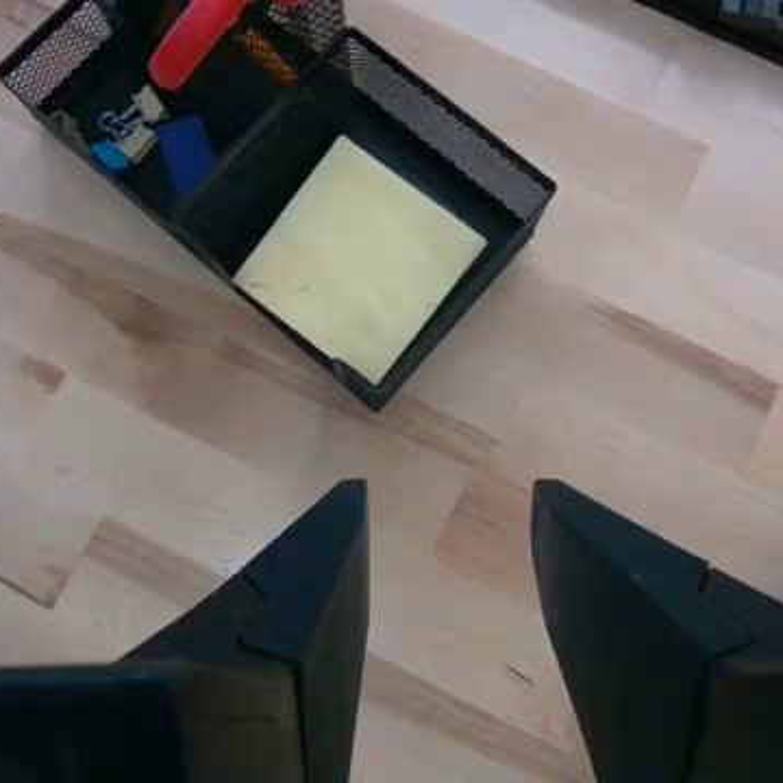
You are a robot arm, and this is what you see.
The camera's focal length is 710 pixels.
For the fingertips to be even with the organizer @ (425, 118), the arm must advance 0.212 metres.
Per the wrist feed, pointing the jaws at the organizer @ (425, 118) needs a move up.
